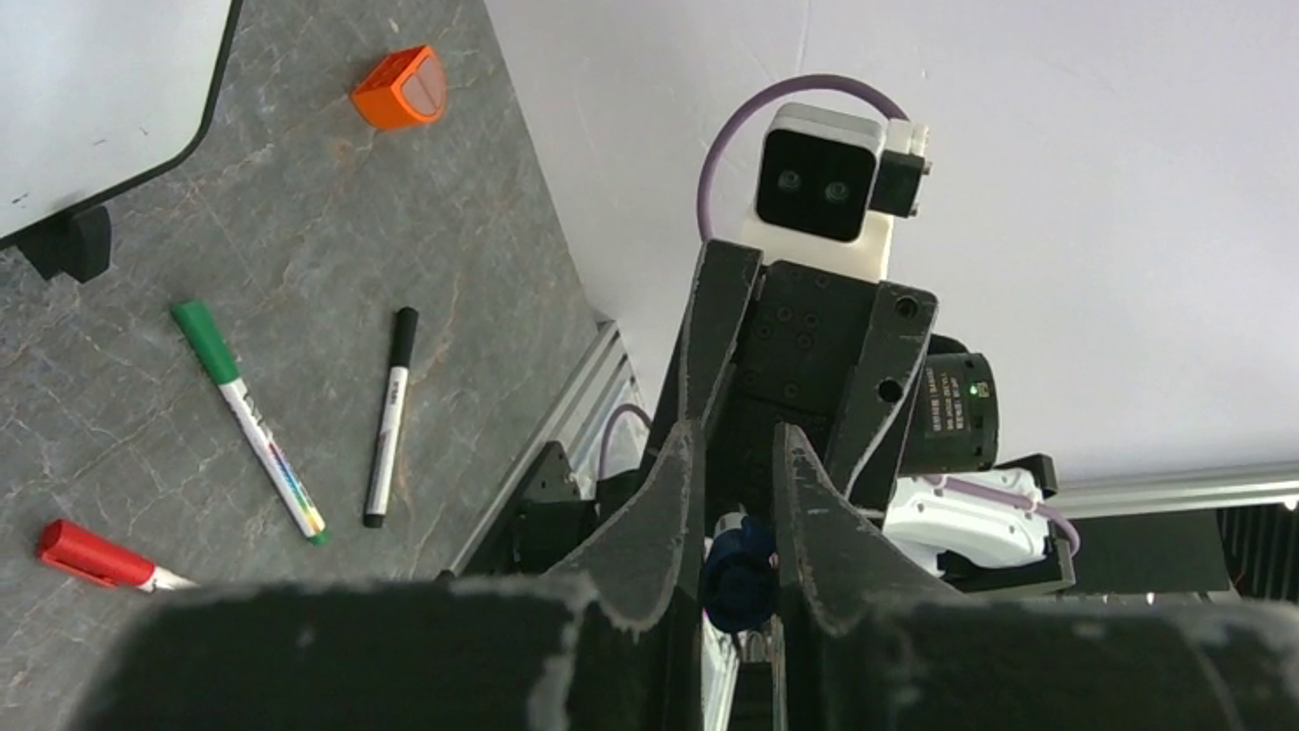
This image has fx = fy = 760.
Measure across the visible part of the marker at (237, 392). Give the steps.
Actual span ≈ 13.8 cm
Opposite edges: (184, 303), (324, 539)
Span in the image = √((324 − 184)² + (539 − 303)²) = 274 px
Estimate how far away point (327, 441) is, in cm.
42.2
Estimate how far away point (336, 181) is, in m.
0.454
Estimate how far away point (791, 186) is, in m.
0.278
